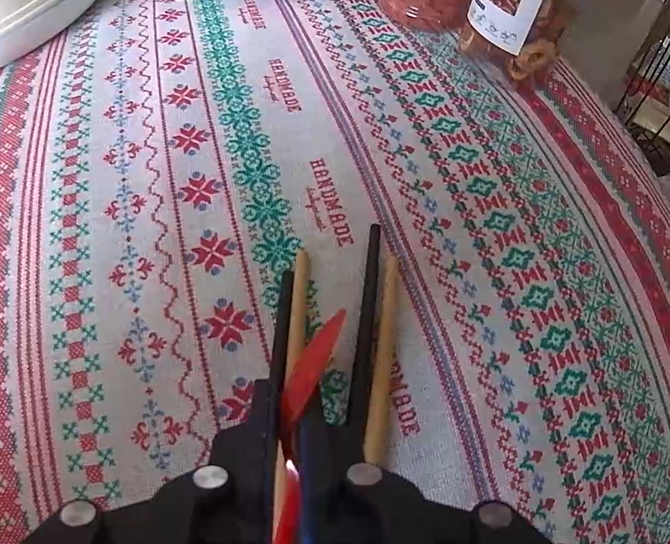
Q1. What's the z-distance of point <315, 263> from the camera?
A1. 0.153m.

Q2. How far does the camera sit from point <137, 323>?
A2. 0.137m.

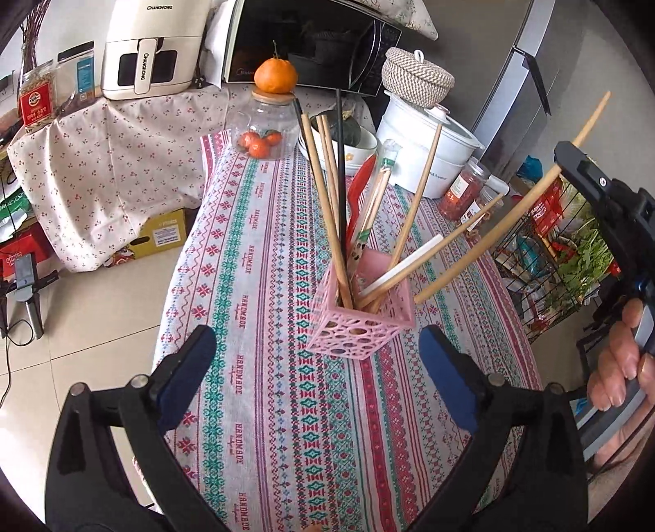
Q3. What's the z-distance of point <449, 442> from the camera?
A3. 0.207m.

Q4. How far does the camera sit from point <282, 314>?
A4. 0.276m.

